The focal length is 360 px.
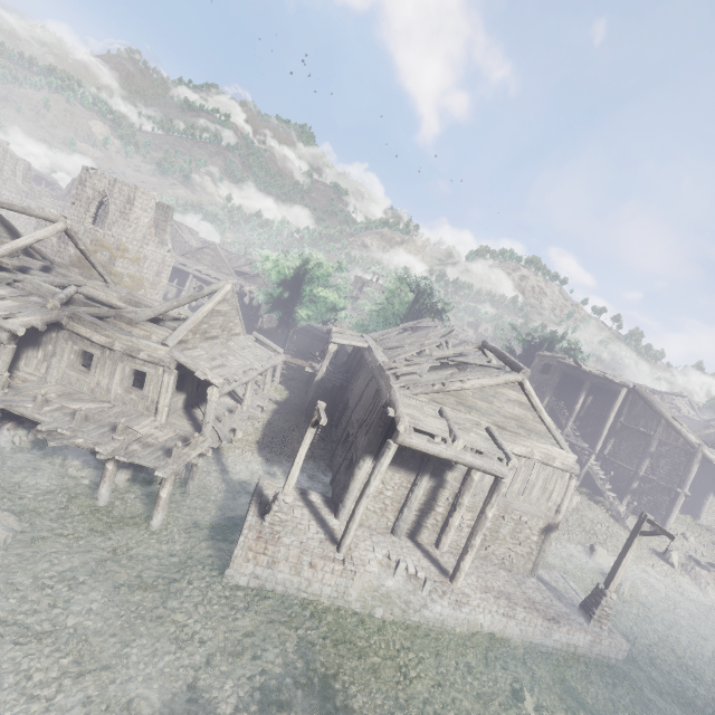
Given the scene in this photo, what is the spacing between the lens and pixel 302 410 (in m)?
24.3

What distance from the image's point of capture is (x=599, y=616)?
1463 cm

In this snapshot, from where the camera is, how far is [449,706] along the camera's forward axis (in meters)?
10.3

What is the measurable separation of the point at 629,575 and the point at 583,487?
8358 millimetres

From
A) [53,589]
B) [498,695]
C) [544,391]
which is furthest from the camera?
[544,391]

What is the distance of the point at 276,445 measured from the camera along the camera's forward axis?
20469mm

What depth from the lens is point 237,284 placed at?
4272cm

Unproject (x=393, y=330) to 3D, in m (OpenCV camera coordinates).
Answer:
(2.83, -2.13, 27.83)

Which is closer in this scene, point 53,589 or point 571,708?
point 53,589

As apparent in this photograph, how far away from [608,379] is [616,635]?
56.0ft

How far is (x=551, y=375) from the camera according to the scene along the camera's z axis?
30.1m

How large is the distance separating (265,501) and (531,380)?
25544mm

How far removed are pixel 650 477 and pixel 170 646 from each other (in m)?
30.8

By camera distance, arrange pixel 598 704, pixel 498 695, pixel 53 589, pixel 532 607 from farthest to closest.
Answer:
pixel 532 607
pixel 598 704
pixel 498 695
pixel 53 589

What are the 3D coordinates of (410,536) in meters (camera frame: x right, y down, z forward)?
(2.33, 7.86, 15.66)

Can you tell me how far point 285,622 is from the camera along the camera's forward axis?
11062mm

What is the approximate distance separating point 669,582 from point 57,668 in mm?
28792

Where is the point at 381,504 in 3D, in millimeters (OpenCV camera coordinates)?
(1023, 6257, 15227)

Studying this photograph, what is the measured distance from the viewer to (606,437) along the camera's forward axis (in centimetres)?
2819

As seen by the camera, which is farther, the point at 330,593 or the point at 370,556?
the point at 370,556

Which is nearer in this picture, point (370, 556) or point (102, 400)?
point (370, 556)

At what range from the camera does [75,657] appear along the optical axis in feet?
27.6

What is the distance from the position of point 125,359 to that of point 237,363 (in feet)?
15.7
